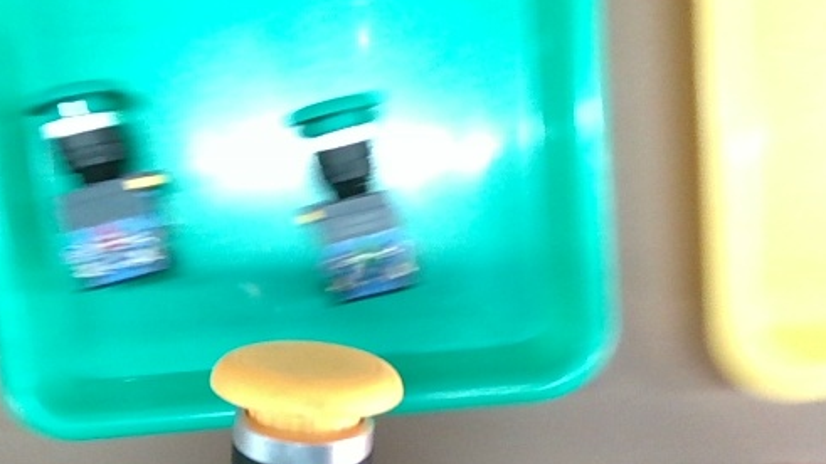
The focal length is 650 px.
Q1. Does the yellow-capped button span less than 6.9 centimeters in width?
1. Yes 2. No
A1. 1

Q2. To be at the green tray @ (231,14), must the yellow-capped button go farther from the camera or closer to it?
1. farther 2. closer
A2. 1

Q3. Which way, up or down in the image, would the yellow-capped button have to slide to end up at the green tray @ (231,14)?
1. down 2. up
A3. 2

